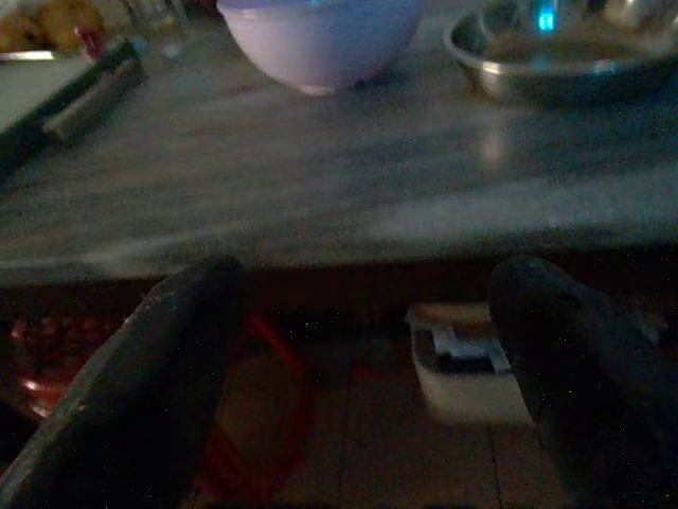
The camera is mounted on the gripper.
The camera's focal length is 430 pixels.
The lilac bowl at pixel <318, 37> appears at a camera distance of 26.4 cm.
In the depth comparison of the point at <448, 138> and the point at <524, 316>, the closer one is the point at <524, 316>.
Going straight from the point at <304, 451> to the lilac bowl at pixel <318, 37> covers 76.0 cm.
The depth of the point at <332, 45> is 27.0 cm.
